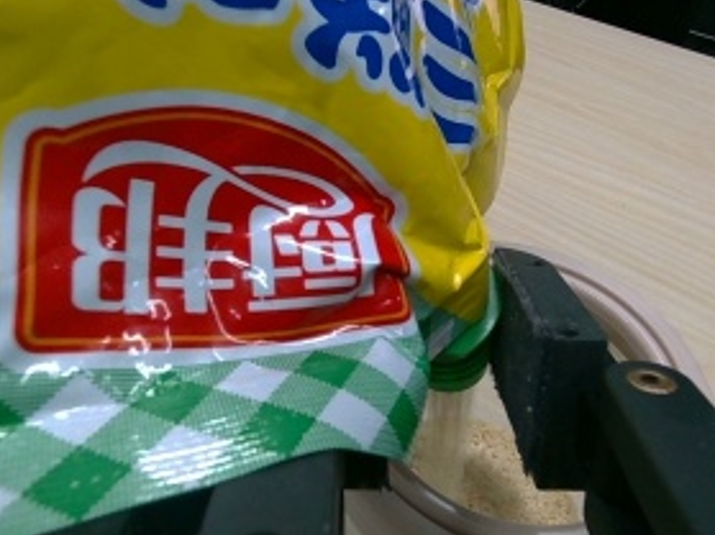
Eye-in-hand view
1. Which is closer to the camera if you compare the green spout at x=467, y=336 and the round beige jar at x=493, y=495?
That's the green spout.
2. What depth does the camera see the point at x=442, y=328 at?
Estimated at 8.7 cm.
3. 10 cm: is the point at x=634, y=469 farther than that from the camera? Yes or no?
No.
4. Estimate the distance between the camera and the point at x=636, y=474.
The depth is 6.1 cm.
